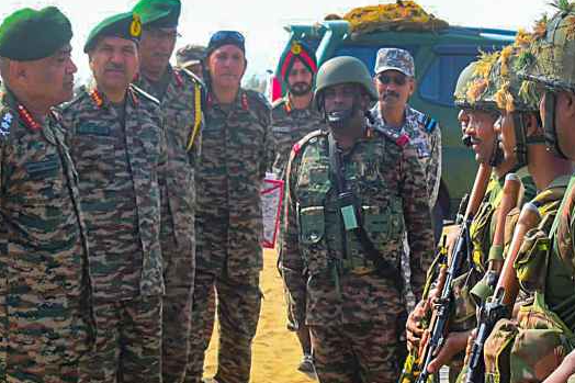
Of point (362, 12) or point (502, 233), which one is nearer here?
point (502, 233)

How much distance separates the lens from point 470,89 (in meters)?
4.08

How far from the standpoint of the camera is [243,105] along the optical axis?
6.36 m

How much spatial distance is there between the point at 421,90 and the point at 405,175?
5229mm

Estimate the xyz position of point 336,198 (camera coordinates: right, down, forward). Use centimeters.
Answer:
(26, 3, 495)

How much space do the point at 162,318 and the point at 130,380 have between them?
24.5 inches

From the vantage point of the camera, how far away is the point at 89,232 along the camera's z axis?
15.9ft

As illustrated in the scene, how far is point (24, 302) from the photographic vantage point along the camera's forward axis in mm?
3923

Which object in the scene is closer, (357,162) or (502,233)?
(502,233)

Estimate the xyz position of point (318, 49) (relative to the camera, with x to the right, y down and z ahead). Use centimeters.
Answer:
(33, -151, 1005)

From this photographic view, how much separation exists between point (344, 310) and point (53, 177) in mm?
1695

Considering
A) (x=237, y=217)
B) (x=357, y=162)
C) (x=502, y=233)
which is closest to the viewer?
(x=502, y=233)

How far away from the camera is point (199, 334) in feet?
20.2

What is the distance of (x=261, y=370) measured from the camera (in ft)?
27.7

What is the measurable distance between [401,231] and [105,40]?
185 centimetres

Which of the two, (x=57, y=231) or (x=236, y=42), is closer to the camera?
(x=57, y=231)

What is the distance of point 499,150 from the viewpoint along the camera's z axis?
4035 mm

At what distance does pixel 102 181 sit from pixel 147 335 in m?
0.83

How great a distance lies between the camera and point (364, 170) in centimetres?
491

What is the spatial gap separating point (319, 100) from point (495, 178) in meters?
1.30

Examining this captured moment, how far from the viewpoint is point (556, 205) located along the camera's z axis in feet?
9.98

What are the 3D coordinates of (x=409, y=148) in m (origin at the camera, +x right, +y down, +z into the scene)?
(0.64, -0.22, 4.95)

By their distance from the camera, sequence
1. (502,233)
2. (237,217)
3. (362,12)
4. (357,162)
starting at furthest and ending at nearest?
(362,12) → (237,217) → (357,162) → (502,233)
